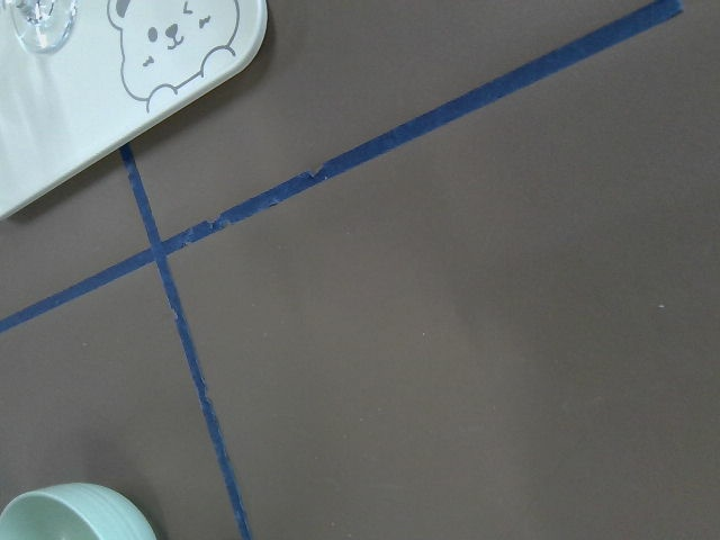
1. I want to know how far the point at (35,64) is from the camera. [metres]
0.387 metres.
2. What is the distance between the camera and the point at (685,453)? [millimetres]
Around 237 millimetres.
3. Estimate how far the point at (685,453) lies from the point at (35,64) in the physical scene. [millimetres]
About 483 millimetres, straight-line.
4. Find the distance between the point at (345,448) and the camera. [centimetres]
The camera is 31.0 centimetres from the point at (345,448).
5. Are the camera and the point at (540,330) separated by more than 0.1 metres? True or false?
true
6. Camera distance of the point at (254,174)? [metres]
Close to 0.319 metres.
